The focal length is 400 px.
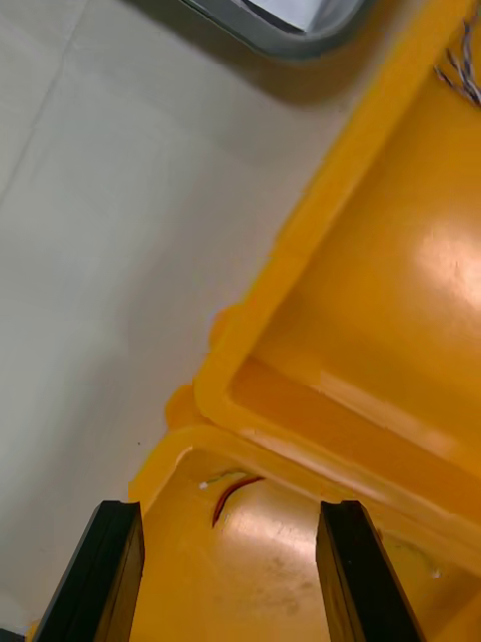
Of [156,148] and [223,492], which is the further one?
[223,492]

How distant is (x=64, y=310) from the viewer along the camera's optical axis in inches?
9.52

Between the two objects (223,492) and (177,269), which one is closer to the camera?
(177,269)

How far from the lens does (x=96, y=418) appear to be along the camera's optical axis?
26.5 cm

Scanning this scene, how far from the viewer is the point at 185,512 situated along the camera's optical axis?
11.53 inches

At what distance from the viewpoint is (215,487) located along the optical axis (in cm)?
28.7

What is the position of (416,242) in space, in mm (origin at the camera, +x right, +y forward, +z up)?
(112, 239, 48)

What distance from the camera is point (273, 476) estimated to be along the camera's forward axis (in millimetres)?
209

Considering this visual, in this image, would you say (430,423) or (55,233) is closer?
(55,233)

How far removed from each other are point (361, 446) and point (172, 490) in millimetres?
140

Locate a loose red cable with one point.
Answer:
(228,493)

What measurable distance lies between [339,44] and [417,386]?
0.690 feet

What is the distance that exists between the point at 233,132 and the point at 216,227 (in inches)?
2.05

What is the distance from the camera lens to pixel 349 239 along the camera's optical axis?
9.35 inches

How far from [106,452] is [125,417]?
0.03 metres

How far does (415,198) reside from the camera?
23.2 cm

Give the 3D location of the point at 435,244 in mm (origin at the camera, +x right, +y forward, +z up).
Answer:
(124, 240, 47)

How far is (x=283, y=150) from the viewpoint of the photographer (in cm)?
22.2
